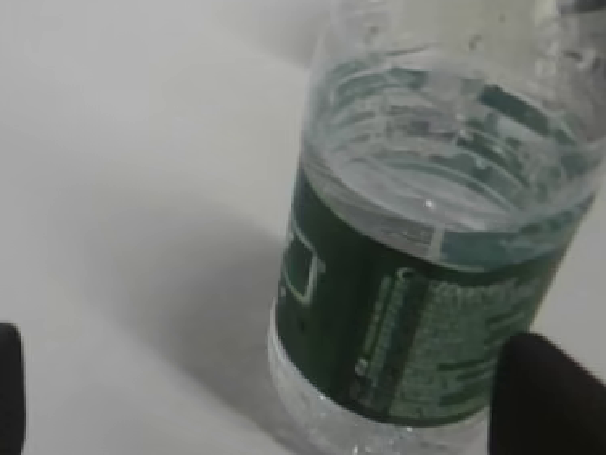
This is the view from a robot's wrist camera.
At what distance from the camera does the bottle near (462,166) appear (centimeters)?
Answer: 12.8
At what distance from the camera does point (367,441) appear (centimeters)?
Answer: 16.7
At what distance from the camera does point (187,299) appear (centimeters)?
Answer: 21.2
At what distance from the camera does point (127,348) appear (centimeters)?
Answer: 19.8
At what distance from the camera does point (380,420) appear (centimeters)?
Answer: 16.1
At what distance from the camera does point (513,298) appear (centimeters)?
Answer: 14.1
